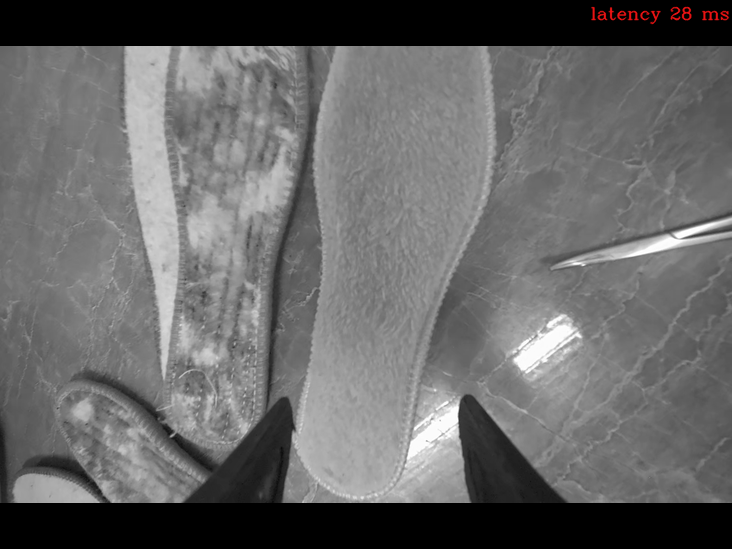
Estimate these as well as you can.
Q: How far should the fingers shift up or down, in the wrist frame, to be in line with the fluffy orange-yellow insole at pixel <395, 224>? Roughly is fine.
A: 53 millimetres up
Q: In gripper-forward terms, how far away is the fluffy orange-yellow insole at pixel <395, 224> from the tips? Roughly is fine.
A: 48 millimetres
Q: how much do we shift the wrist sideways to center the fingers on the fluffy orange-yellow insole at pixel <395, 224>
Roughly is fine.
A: 10 millimetres right
